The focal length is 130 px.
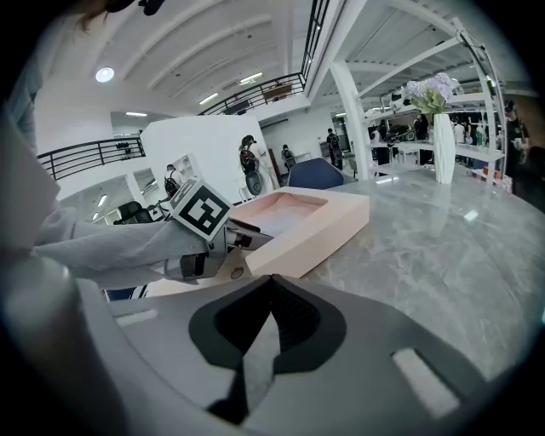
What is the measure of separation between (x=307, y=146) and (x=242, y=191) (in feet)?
10.982

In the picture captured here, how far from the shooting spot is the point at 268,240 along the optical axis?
251 millimetres

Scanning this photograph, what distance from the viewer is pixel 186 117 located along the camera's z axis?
2540mm

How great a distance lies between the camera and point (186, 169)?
3031 millimetres

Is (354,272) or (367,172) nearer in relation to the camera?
(354,272)

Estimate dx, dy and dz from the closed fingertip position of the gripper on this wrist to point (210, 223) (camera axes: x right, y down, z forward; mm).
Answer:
(-82, -40, 65)

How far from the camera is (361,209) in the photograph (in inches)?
7.76

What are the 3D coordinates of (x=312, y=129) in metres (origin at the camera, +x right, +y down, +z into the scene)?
(1.469, -3.263, 4.267)

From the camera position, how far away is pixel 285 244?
0.160 meters

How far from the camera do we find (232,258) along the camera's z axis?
258 millimetres

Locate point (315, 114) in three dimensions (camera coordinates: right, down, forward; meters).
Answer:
(1.583, -3.778, 4.008)

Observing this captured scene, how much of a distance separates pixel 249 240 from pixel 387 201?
1.101 feet

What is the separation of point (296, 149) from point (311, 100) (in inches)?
74.25

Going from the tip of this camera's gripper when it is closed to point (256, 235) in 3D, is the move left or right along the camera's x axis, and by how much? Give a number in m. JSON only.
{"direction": "left", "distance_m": 0.024}

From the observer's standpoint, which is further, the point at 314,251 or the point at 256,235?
the point at 256,235

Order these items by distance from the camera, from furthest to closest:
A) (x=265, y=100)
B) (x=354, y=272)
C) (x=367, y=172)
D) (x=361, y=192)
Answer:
1. (x=265, y=100)
2. (x=367, y=172)
3. (x=361, y=192)
4. (x=354, y=272)

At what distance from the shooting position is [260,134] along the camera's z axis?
2723 mm

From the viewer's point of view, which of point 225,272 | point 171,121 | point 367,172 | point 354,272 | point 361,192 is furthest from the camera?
point 171,121

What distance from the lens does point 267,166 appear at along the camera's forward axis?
241.1 centimetres

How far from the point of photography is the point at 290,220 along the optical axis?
30.7 centimetres

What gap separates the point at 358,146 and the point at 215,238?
98.32 inches

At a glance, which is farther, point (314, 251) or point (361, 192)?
point (361, 192)

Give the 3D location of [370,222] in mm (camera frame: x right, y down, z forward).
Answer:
(191, 16, 217)

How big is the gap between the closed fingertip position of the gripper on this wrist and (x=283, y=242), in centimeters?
6.5

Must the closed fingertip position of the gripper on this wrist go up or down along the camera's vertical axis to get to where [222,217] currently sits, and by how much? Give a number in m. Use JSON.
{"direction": "up", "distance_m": 0.049}

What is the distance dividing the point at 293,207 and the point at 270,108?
14.998ft

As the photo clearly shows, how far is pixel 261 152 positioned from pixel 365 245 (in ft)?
7.828
